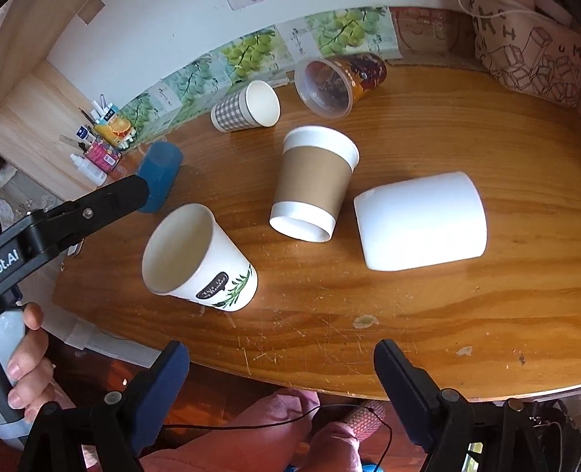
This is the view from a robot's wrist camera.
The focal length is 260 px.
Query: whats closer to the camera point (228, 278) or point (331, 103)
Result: Point (228, 278) is closer to the camera.
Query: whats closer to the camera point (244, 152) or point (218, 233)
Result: Point (218, 233) is closer to the camera.
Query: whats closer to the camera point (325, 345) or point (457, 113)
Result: Point (325, 345) is closer to the camera.
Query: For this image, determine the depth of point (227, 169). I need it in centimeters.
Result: Point (227, 169) sits about 33 centimeters away.
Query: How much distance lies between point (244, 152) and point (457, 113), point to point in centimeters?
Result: About 29 centimeters apart.
